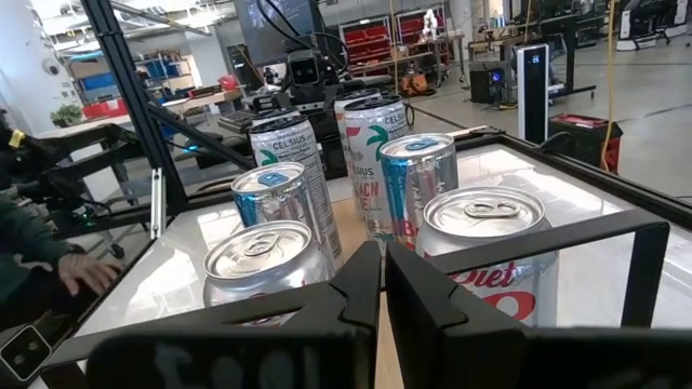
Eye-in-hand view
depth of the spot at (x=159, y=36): 3670 mm
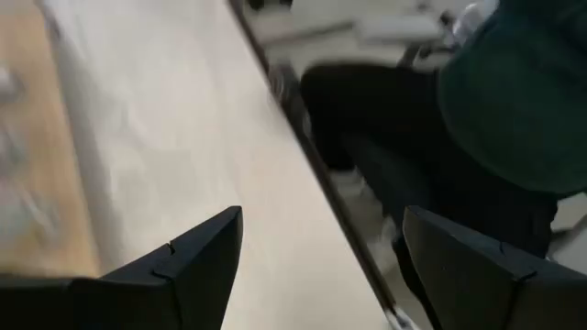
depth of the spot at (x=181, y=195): 345 mm
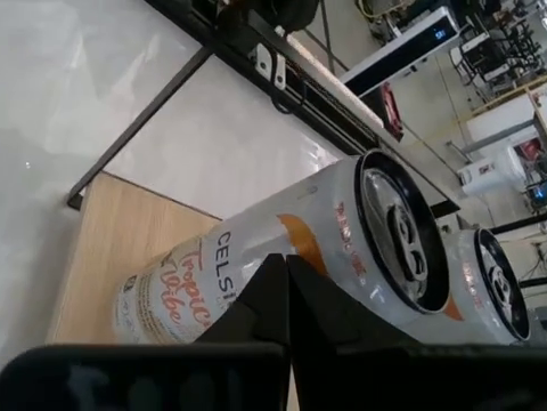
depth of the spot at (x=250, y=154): 418 mm
